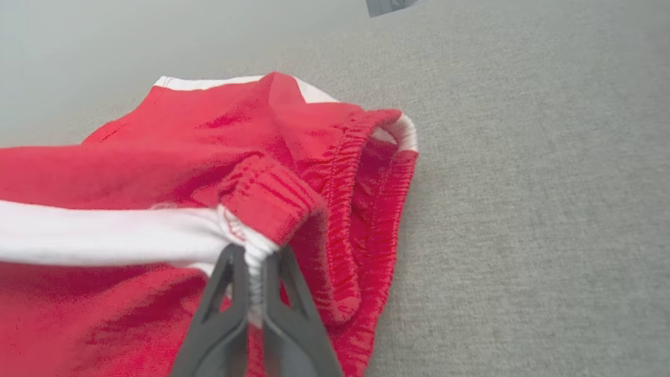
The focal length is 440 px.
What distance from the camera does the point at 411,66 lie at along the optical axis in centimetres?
30.8

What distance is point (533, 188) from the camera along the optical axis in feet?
0.677

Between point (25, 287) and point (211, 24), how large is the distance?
2.120 feet

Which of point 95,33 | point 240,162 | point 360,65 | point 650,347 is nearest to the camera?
point 240,162

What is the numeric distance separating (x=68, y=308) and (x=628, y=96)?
26.1 cm

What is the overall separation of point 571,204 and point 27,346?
0.218m

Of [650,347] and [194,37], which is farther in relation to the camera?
[194,37]

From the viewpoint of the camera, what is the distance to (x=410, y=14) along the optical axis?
1.255 feet

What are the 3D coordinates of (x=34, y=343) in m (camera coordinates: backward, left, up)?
(-0.135, 0.107, -0.055)

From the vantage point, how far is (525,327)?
165 millimetres

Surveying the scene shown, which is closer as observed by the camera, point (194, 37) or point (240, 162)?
point (240, 162)

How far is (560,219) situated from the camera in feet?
0.631

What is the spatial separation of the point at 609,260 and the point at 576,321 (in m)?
0.028

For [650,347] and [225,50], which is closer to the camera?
[650,347]

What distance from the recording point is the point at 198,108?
0.316 metres

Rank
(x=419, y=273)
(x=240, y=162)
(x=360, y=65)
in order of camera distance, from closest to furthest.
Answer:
(x=240, y=162) < (x=419, y=273) < (x=360, y=65)

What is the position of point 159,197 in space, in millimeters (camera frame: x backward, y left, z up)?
(-125, 53, -2)

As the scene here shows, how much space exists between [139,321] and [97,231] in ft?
0.108

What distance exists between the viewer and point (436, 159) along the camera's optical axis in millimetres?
234

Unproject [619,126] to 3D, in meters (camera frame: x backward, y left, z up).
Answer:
(-0.220, -0.123, 0.027)

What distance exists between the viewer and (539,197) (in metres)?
0.202

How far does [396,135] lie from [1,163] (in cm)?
15.7

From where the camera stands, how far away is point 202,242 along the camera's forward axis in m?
0.112
